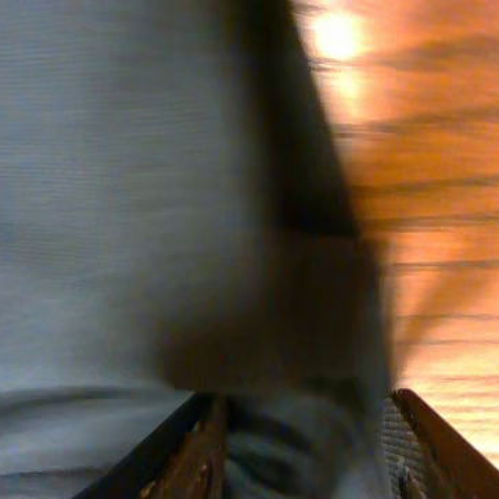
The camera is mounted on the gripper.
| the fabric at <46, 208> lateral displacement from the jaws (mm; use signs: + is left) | +54 |
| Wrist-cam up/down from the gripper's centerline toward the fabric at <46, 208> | up |
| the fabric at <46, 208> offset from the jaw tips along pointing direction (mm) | 16 |
